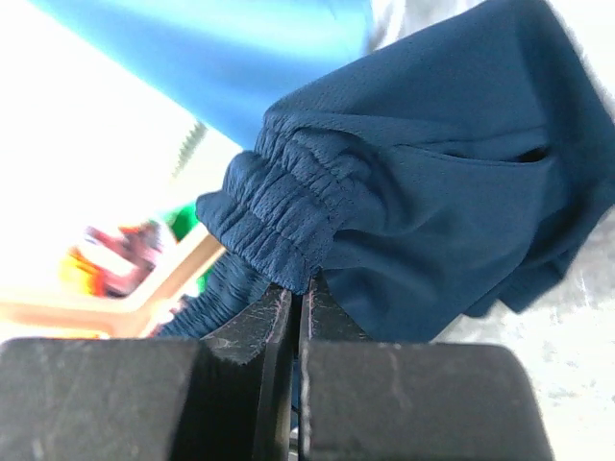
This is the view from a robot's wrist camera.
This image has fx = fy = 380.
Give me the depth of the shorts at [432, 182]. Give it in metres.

I'd say 0.171 m.

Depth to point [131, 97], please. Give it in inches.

Around 23.9 in.

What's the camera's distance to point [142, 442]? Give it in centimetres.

I'd estimate 2.9 cm.

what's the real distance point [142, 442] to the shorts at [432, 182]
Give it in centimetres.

~16.2 cm

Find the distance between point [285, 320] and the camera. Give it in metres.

Close to 0.092 m.

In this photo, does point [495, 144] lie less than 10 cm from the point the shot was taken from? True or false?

False

